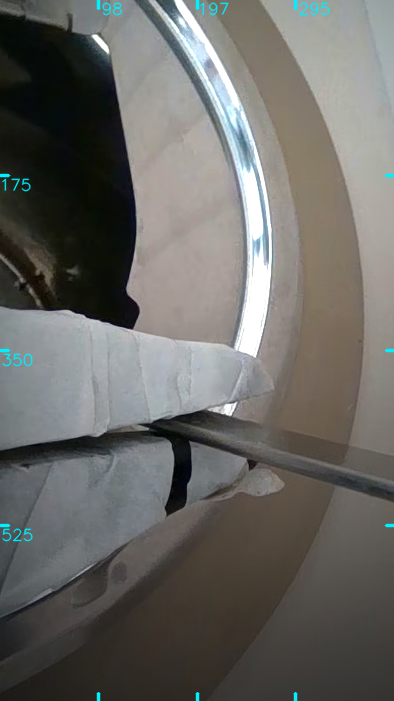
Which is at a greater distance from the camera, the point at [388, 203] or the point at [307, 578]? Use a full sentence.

For the point at [388, 203] versus the point at [307, 578], the deeper object is the point at [388, 203].

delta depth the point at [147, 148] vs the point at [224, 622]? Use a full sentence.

Taking the point at [224, 622] as the reference, the point at [147, 148] is farther away by 3.0 centimetres.

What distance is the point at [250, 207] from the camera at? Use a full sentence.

Along the camera's viewing axis, the point at [250, 207] is 18.0 centimetres out.

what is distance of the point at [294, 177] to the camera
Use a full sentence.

The point at [294, 177] appears at a camera distance of 18.8 centimetres.

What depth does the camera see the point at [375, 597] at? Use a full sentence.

The z-distance from the camera to the point at [375, 597] is 16.8 centimetres.

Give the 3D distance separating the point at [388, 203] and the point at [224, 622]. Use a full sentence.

The distance separating the point at [388, 203] and the point at [224, 622] is roughly 15.6 centimetres.

